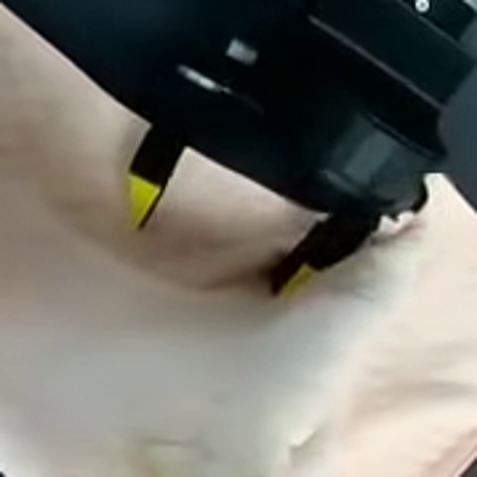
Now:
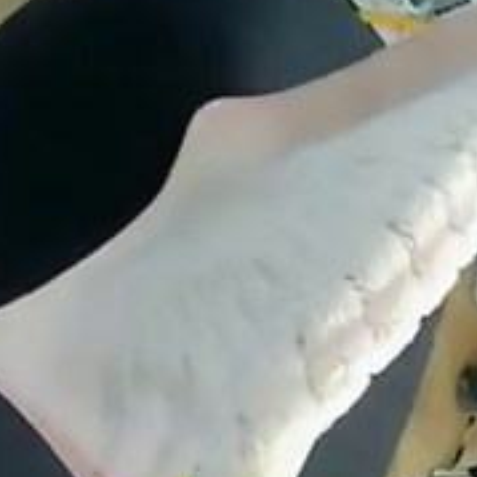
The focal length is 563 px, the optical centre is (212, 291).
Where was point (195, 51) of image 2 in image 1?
out of view
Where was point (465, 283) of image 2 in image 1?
out of view
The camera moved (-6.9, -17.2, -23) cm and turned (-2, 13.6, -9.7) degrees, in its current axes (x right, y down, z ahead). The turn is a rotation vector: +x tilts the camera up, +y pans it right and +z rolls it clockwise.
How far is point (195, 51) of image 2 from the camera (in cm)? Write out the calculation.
In image 1: out of view, so can't triangulate
Depth ≈ 57.0 cm
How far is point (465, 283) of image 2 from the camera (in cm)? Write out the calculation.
In image 1: out of view, so can't triangulate
Depth ≈ 230.4 cm
